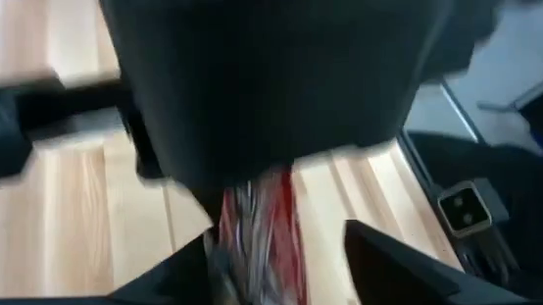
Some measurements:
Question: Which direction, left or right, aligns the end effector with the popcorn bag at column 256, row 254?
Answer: Left, that's it.

